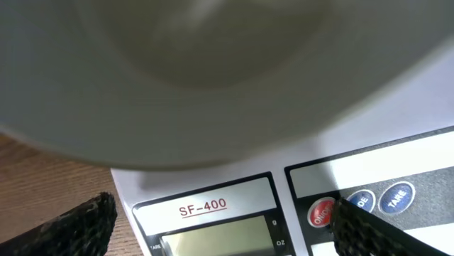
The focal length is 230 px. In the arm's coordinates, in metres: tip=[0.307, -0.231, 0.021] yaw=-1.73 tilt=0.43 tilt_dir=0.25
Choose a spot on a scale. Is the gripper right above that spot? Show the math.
Scale: at (245, 207)
Going straight down, the gripper lands at: (228, 203)
Gap right in the image ≈ 0.007 m
Gap up in the image ≈ -0.002 m
Image right, in the arm's axes = (cos(yaw), sin(yaw)) = (cos(-1.73), sin(-1.73)) = (-0.159, -0.987)
Image up, in the arm's axes = (-sin(yaw), cos(yaw)) = (0.987, -0.159)
Move = gap right · image right + gap up · image up = 0.007 · (-0.159, -0.987) + (-0.002) · (0.987, -0.159) = (-0.003, -0.007) m
Goal = tip + move = (0.307, -0.231) + (-0.003, -0.007) = (0.304, -0.238) m
Distance to move = √((-0.003)² + (-0.007)²) = 0.008 m
Lined up (within 0.02 m)? 0.008 < 0.02, so yes
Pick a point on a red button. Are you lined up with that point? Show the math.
Red button: at (319, 214)
Going straight down, the gripper lands at: (228, 203)
Gap right in the image ≈ 0.040 m
Gap up in the image ≈ -0.003 m
Image right, in the arm's axes = (cos(yaw), sin(yaw)) = (cos(-1.73), sin(-1.73)) = (-0.159, -0.987)
Image up, in the arm's axes = (-sin(yaw), cos(yaw)) = (0.987, -0.159)
Move = gap right · image right + gap up · image up = 0.040 · (-0.159, -0.987) + (-0.003) · (0.987, -0.159) = (-0.009, -0.039) m
Goal = tip + move = (0.307, -0.231) + (-0.009, -0.039) = (0.298, -0.270) m
Distance to move = √((-0.009)² + (-0.039)²) = 0.040 m
Lined up (within 0.02 m)? 0.040 ≥ 0.02, so no
